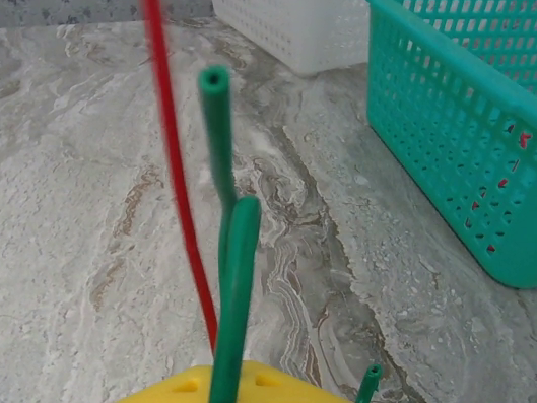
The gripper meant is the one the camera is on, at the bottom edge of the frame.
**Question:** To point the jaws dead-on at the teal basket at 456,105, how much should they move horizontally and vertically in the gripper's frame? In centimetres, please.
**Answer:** 12.9cm to the right, 4.5cm up

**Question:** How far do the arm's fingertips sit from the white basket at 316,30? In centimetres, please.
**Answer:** 35.0cm

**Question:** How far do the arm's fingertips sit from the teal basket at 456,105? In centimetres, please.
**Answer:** 20.7cm

